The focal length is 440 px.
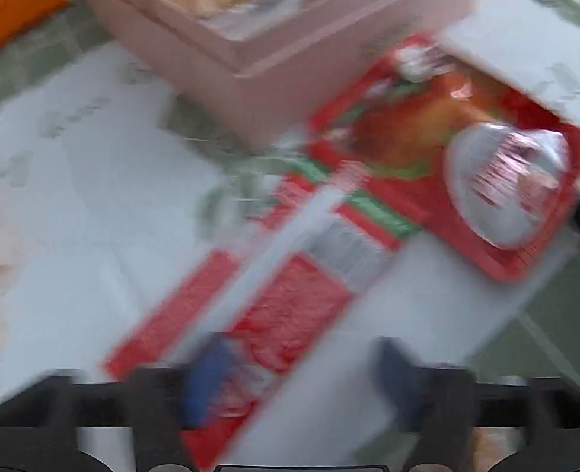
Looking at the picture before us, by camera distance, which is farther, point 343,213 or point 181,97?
point 181,97

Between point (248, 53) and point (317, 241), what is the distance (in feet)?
0.274

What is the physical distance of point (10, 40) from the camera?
0.307 m

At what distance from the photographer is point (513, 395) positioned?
81 mm

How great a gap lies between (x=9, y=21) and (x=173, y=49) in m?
0.220

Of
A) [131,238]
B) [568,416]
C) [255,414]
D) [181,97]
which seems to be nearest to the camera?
[568,416]

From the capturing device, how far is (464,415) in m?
0.076

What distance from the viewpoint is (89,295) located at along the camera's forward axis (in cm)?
18.5

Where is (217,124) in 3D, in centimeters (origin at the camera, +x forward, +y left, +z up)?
(22.2, 3.7, 5.7)

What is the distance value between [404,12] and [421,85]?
4.9 centimetres

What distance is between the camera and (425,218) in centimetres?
18.4

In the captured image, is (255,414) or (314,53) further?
(314,53)

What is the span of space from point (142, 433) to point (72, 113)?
0.233m

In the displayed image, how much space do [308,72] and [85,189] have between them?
128mm

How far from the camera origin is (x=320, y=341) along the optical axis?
16.7 centimetres

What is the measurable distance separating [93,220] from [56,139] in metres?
0.073

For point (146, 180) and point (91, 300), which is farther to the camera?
point (146, 180)

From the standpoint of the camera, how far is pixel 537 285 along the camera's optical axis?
168 mm

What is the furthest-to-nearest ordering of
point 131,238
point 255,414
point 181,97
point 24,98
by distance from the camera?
point 24,98 > point 181,97 > point 131,238 > point 255,414

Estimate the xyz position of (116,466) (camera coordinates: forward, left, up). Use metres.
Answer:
(0.142, 0.066, -0.087)

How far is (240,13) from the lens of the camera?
0.875ft

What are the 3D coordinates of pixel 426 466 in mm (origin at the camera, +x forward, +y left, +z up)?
(62, -22, -37)

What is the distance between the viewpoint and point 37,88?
0.264 meters
